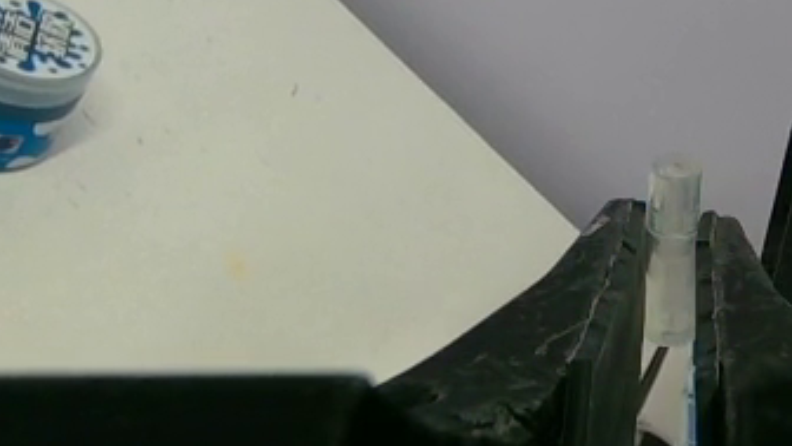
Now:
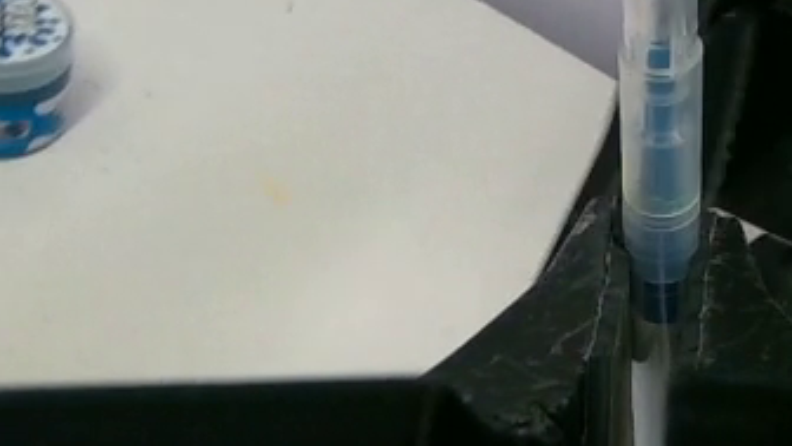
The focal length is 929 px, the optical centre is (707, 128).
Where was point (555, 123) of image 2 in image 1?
[520, 264]
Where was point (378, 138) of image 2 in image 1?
[350, 237]
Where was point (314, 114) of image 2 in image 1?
[294, 200]
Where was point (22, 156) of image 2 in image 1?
out of view
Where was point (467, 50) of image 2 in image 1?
[452, 174]
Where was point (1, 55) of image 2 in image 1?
[24, 67]
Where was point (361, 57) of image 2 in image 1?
[351, 156]
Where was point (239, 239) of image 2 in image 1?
[191, 306]
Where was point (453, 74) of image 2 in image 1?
[434, 193]
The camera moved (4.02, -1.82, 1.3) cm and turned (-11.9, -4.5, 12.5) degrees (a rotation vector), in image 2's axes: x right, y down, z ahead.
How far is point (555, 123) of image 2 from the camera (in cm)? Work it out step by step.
In image 1: (520, 264)
Lens distortion: small
Corrected for the turn = (520, 264) rotated by (11.9, 4.5, -12.5) degrees = (609, 99)
Parallax in x = 609 - 555 = 54 px
Pixels from centre = 609 - 707 = -98 px
Depth = (focal length · move right - pixels from centre · move ahead) / parallax = (929 · 4.02 - (-98) · 1.3) / 54 = (3734.58 - (-127.4)) / 54 = 3861.98 / 54 = 71.5 cm
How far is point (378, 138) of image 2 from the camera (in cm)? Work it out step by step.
In image 1: (350, 237)
Lens distortion: small
Corrected for the turn = (350, 237) rotated by (11.9, 4.5, -12.5) degrees = (444, 109)
Parallax in x = 444 - 378 = 66 px
Pixels from centre = 444 - 707 = -263 px
Depth = (focal length · move right - pixels from centre · move ahead) / parallax = (929 · 4.02 - (-263) · 1.3) / 66 = (3734.58 - (-341.9)) / 66 = 4076.48 / 66 = 61.8 cm
